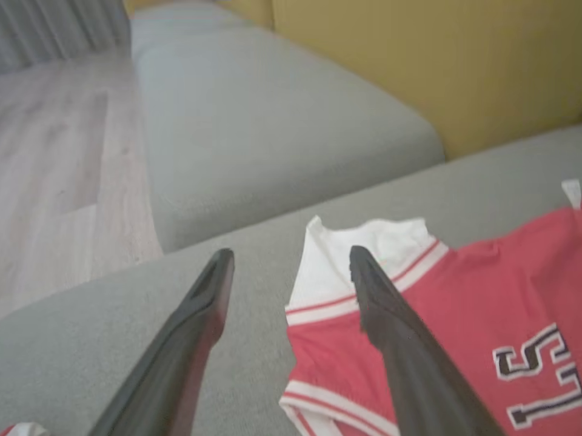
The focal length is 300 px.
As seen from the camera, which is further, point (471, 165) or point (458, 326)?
point (471, 165)

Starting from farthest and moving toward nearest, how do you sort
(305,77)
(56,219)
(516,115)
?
1. (56,219)
2. (305,77)
3. (516,115)

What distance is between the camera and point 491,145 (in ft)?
1.889

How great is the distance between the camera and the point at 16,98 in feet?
6.625

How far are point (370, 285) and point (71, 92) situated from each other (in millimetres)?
2572

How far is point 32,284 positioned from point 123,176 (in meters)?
0.504

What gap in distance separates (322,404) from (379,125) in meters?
0.494

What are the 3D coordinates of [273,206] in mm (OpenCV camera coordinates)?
(-29, -18, 480)

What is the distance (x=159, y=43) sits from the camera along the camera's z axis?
115.6 cm

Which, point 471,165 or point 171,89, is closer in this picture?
point 471,165

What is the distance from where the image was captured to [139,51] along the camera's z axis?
4.068ft

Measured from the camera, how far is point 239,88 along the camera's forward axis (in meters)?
0.682

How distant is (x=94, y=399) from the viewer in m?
0.223

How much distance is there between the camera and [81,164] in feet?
4.112

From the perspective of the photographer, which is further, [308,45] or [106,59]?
[106,59]

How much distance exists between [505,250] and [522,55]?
0.391 m

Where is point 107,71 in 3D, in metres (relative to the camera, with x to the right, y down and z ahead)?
(-1.395, -1.116, 2.245)

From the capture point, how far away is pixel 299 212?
0.402 metres

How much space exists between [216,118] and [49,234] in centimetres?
76.7

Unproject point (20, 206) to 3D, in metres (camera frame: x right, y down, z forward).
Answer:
(-1.007, -0.045, 1.066)

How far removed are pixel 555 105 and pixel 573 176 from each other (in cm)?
27.4

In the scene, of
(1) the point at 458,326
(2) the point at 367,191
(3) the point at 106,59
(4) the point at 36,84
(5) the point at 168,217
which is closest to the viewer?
(1) the point at 458,326

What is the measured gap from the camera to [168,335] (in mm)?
69
